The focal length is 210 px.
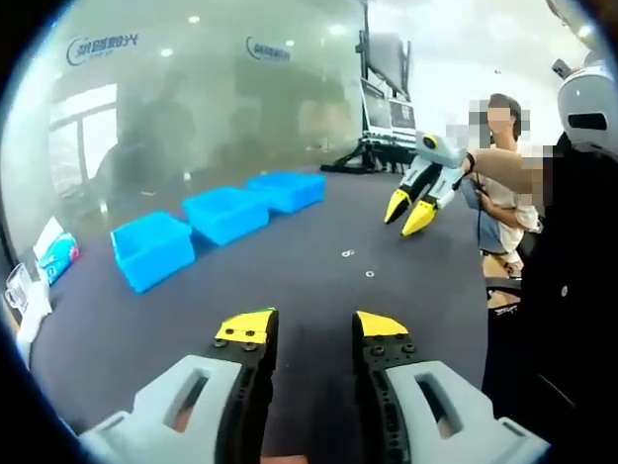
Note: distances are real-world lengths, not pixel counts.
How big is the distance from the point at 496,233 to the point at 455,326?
1.16 m

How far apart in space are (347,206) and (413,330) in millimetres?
324

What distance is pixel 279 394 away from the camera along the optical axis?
116 mm

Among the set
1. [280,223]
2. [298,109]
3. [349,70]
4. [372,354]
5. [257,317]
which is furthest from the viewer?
[349,70]

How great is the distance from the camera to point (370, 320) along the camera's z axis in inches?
3.72

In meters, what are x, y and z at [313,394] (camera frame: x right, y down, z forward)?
(0.002, 0.115, 0.116)

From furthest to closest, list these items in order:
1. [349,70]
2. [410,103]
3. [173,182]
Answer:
[410,103] → [349,70] → [173,182]

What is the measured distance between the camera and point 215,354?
0.207ft

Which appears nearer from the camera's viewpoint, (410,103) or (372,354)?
(372,354)

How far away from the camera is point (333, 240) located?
0.31 m

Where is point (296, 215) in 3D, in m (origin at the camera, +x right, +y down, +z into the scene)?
(-0.025, -0.033, 0.414)

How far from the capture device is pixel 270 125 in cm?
71.6

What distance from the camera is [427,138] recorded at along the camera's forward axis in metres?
0.24

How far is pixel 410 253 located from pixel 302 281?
0.508 ft

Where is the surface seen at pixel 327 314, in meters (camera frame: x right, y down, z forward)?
(0.017, 0.078, 0.187)

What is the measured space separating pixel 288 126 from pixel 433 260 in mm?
762

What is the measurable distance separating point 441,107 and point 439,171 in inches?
66.32

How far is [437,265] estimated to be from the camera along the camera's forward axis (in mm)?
236

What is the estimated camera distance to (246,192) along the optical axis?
1.308ft

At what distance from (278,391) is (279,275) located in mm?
142

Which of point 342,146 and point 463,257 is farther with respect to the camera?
point 342,146

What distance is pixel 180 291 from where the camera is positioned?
21.5cm
